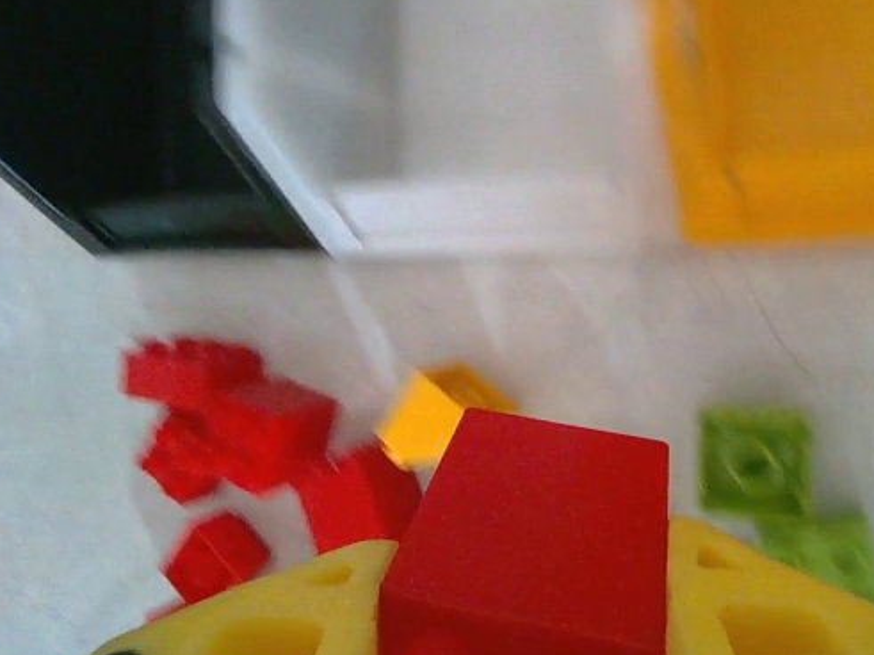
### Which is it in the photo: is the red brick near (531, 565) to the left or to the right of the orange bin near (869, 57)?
left

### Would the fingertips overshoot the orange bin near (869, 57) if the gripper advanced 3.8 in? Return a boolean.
false

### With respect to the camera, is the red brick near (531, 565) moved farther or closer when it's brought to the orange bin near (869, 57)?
farther

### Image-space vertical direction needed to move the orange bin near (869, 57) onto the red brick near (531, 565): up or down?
down

